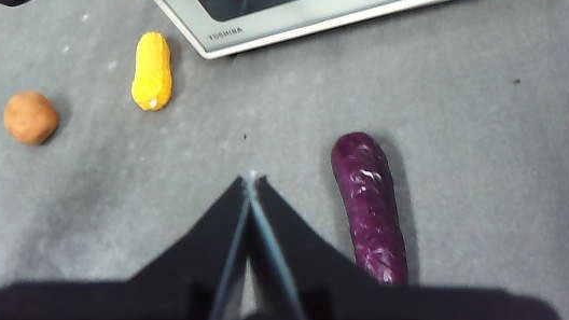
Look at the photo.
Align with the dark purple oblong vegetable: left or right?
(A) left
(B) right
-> (B) right
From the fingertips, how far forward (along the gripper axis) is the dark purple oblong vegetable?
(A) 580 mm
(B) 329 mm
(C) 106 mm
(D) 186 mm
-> (D) 186 mm
